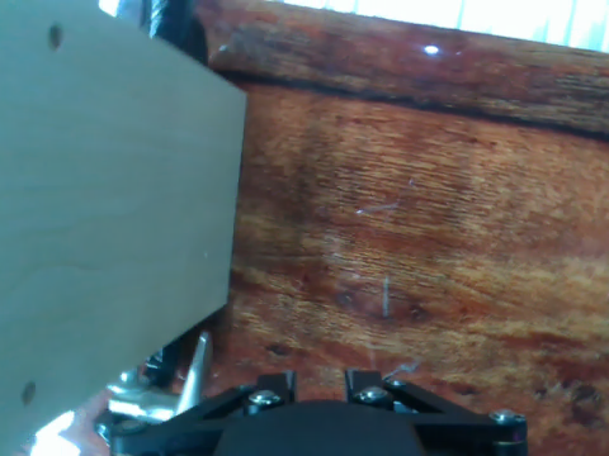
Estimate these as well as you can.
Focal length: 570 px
Looking at this photo, would you say the spot at x=156, y=264 is nearer to the camera than the spot at x=497, y=85?
yes

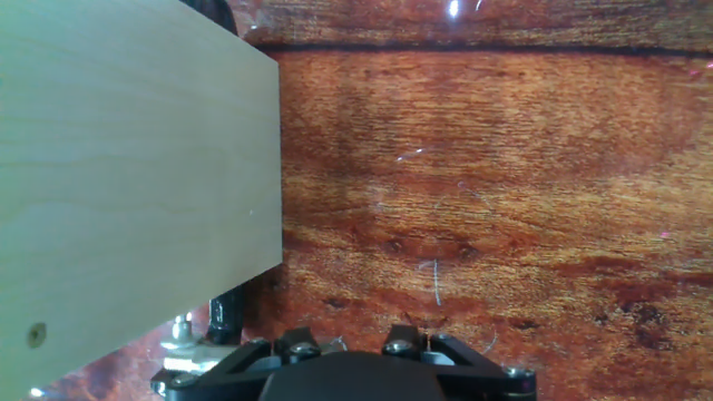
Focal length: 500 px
Looking at this photo, would you say the spot at x=175, y=172 is nearer to the camera than the spot at x=345, y=312?
yes

